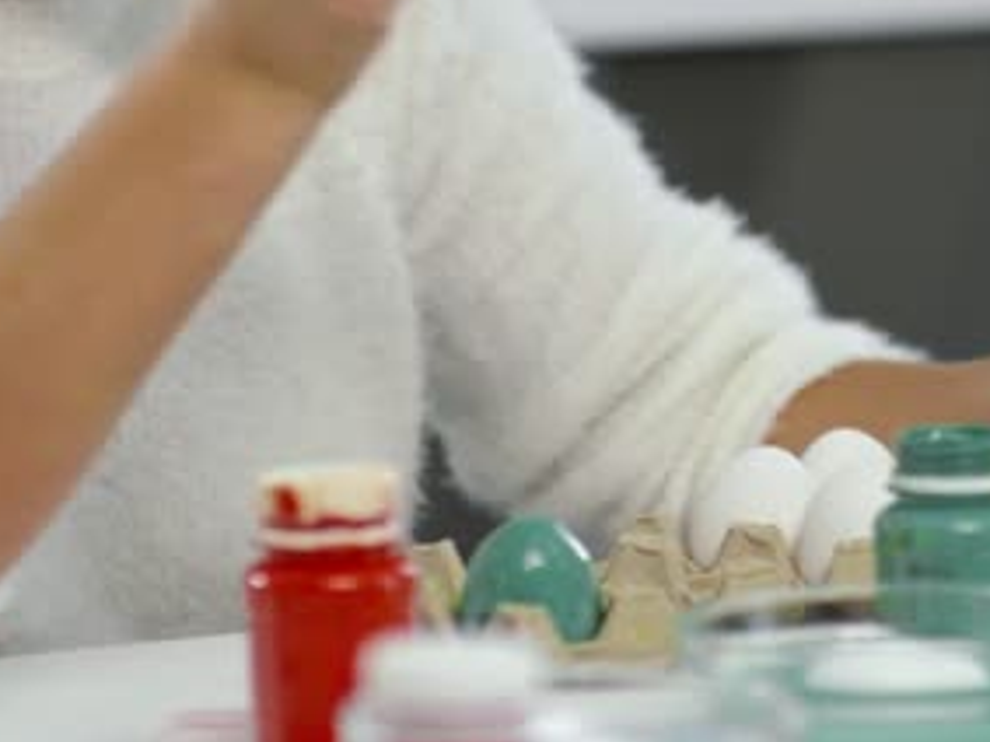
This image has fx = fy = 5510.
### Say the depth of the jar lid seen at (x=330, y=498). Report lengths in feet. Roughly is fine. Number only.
5

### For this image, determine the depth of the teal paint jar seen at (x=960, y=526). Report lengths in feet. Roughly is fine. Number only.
6

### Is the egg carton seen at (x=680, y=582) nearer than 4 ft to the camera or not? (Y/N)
N.

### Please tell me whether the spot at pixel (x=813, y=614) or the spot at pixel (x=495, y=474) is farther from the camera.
spot at pixel (x=495, y=474)

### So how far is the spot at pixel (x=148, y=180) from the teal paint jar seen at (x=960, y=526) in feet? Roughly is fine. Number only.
1

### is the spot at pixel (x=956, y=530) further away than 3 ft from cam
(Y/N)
Y.

